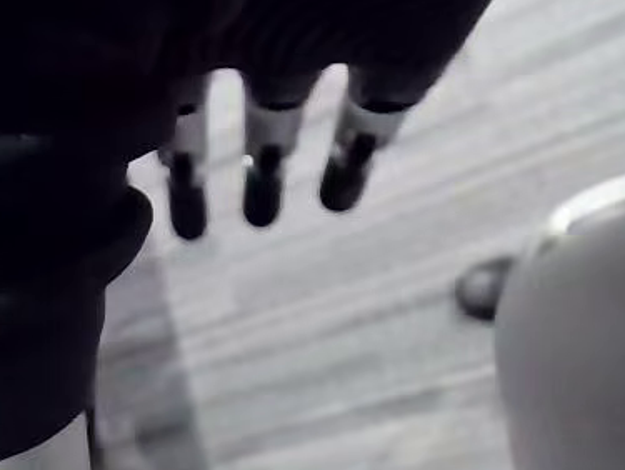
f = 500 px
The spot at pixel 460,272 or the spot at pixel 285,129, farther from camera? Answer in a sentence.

In this photo, of the spot at pixel 460,272 and the spot at pixel 285,129, the more distant one is the spot at pixel 460,272.

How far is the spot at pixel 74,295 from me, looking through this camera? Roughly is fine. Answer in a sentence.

In camera coordinates, the spot at pixel 74,295 has a depth of 5cm.

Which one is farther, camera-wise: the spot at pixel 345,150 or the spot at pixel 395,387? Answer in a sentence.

Comparing the spot at pixel 345,150 with the spot at pixel 395,387, the object at greater depth is the spot at pixel 395,387.

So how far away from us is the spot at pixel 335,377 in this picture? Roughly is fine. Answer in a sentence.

In this image, the depth of the spot at pixel 335,377 is roughly 60cm.

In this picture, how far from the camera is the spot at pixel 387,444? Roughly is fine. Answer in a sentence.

The z-distance from the camera to the spot at pixel 387,444 is 57cm.

